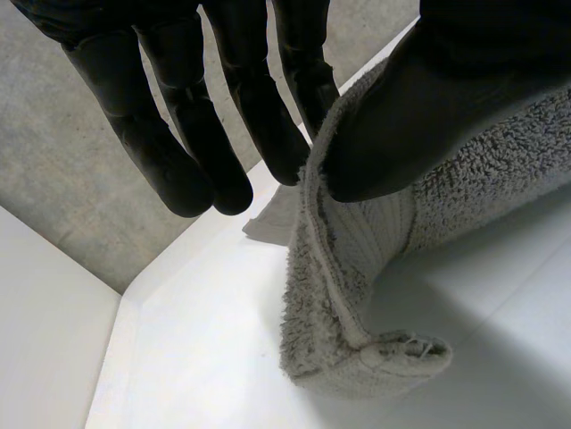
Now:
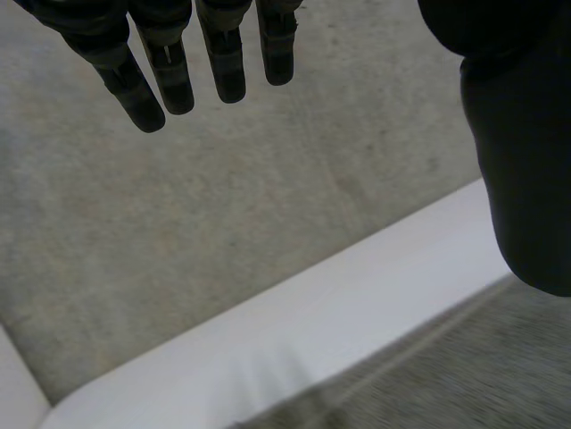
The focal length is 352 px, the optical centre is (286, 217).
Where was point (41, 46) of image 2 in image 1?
out of view
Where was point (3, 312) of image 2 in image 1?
[47, 233]
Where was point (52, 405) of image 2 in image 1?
[120, 294]
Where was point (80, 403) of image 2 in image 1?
[142, 283]
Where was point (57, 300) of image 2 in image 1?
[87, 212]
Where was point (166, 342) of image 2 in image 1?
[194, 222]
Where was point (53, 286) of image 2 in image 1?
[78, 201]
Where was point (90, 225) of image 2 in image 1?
[87, 137]
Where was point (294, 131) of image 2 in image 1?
out of view
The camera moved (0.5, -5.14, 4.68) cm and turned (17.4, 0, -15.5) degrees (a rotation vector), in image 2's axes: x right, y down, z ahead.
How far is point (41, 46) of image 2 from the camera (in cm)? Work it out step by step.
In image 1: out of view, so can't triangulate
Depth by eye ≈ 51.9 cm
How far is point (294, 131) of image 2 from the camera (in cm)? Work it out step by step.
In image 1: out of view, so can't triangulate
Depth by eye ≈ 62.5 cm
